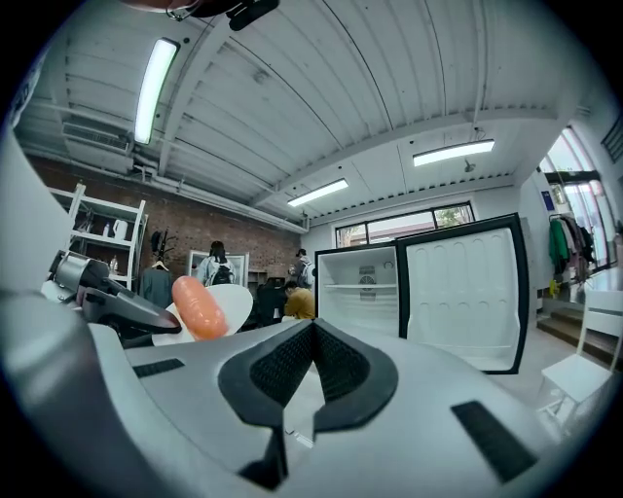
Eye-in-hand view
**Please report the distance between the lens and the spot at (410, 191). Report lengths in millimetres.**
Somewhere near 2729mm.

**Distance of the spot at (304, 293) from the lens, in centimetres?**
Depth: 203.4cm.

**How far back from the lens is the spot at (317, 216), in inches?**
It's roughly 164.7in from the lens.

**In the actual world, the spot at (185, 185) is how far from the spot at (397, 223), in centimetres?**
Around 437.6cm, point to point.

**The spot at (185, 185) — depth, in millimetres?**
It's 1826mm away.

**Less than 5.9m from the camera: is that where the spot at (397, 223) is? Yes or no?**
Yes

